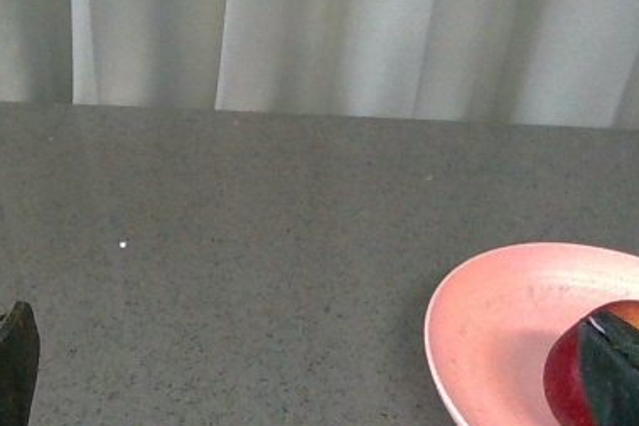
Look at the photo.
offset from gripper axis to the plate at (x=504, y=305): right: 7 in, then down: 9 in
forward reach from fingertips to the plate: 11 in
